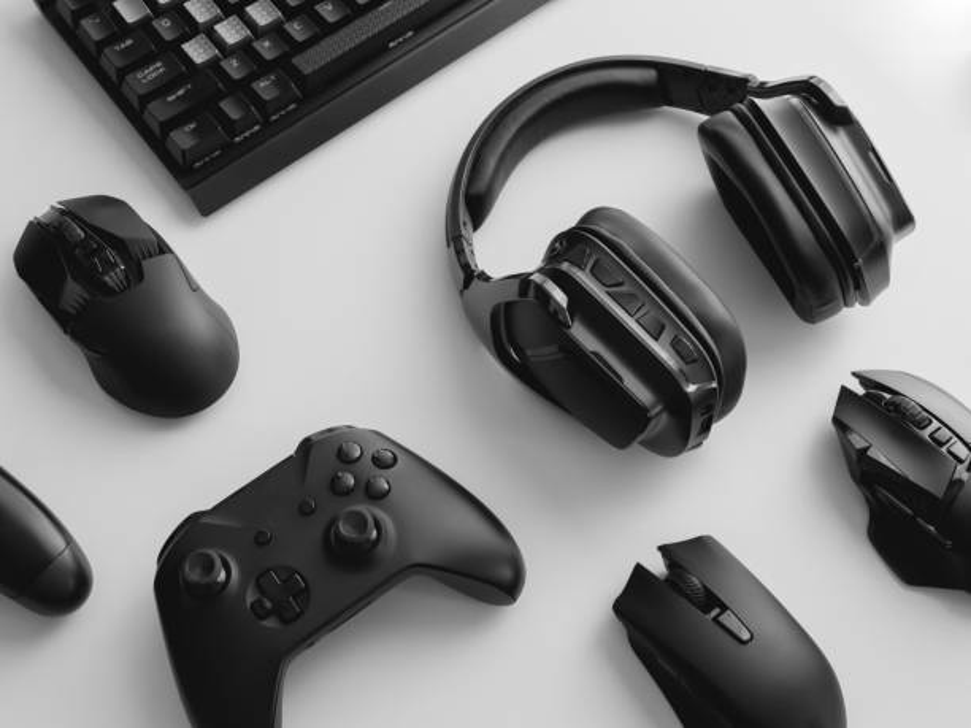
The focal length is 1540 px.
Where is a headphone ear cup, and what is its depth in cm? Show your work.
Location: (773, 213)
Edges: (717, 114), (832, 314)
Span in the image = √((832 − 717)² + (314 − 114)²) = 231 px
Actual span ≈ 10.6 cm
Depth = focal length × actual span ÷ span in the image = 1540 × 10.6 ÷ 231 = 70.7 cm
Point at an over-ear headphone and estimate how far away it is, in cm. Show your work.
Location: (637, 283)
Edges: (484, 340), (871, 146)
Span in the image = √((871 − 484)² + (340 − 146)²) = 433 px
Actual span ≈ 19.6 cm
Depth = focal length × actual span ÷ span in the image = 1540 × 19.6 ÷ 433 = 69.7 cm
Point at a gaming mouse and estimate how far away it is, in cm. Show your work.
Location: (129, 306)
Edges: (45, 213), (214, 400)
Span in the image = √((214 − 45)² + (400 − 213)²) = 252 px
Actual span ≈ 11.2 cm
Depth = focal length × actual span ÷ span in the image = 1540 × 11.2 ÷ 252 = 68.4 cm
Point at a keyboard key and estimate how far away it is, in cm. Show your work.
Location: (181, 102)
Edges: (148, 124), (214, 80)
Span in the image = √((214 − 148)² + (124 − 80)²) = 79 px
Actual span ≈ 3.8 cm
Depth = focal length × actual span ÷ span in the image = 1540 × 3.8 ÷ 79 = 74.1 cm
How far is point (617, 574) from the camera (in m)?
0.68
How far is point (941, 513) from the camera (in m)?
0.67
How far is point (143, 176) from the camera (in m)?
0.74
